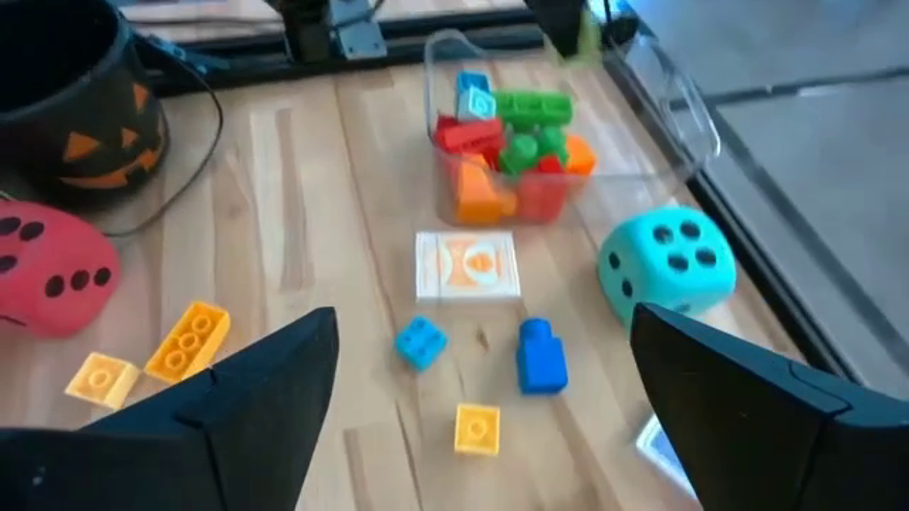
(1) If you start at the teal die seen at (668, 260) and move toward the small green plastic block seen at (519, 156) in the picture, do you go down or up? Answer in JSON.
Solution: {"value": "up"}
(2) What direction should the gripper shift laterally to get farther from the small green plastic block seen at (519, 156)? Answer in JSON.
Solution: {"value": "left"}
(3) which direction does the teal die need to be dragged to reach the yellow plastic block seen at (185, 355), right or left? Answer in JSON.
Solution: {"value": "left"}
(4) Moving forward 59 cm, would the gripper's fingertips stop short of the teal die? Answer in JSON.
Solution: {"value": false}
